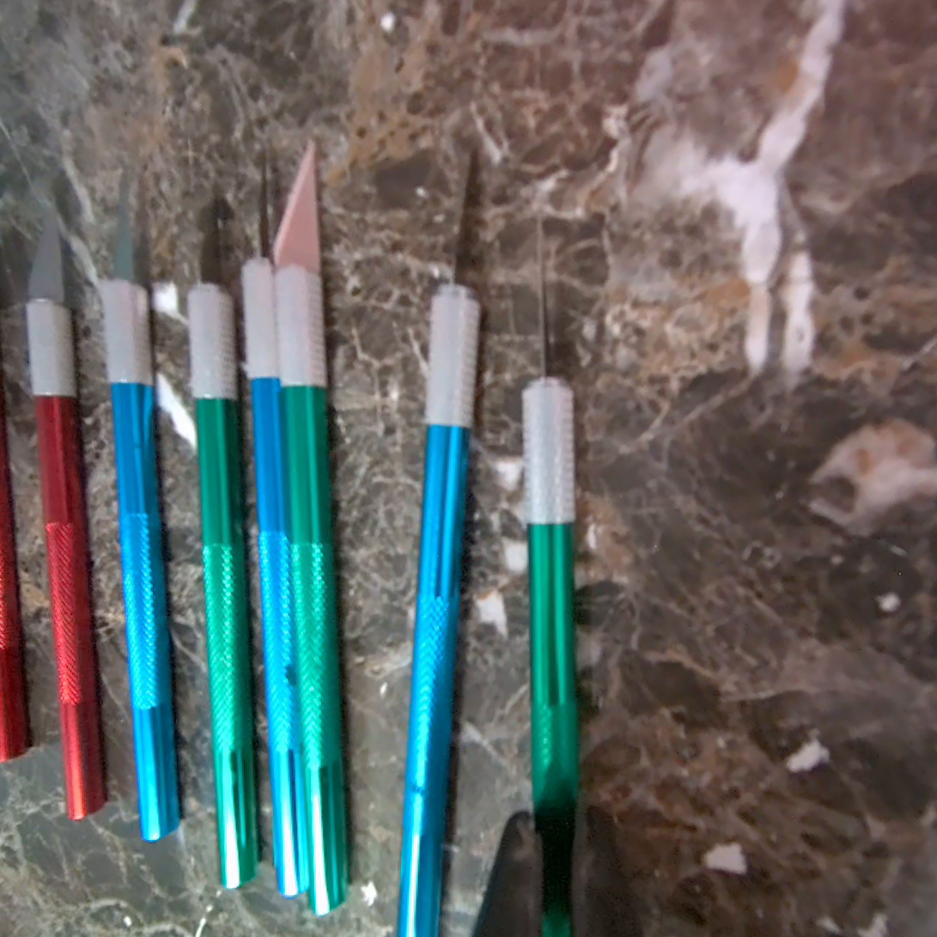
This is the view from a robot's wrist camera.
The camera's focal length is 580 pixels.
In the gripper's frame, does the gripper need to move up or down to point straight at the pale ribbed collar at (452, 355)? Up
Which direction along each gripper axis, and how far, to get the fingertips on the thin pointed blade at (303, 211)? 48 mm left, 86 mm up, 59 mm forward
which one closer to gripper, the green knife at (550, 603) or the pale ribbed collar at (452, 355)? The green knife
